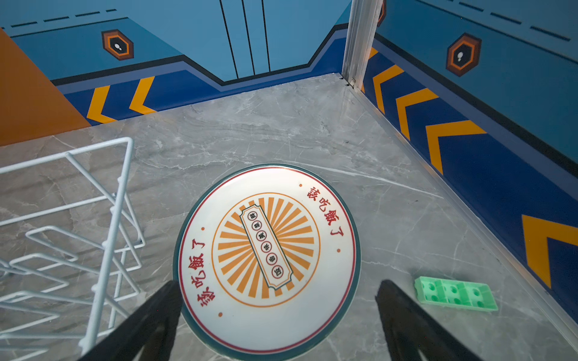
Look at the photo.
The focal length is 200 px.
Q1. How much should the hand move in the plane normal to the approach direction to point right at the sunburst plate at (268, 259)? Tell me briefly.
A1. It's 0.5 inches left and 2.9 inches down.

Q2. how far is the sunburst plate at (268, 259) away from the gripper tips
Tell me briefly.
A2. Distance is 4.4 inches.

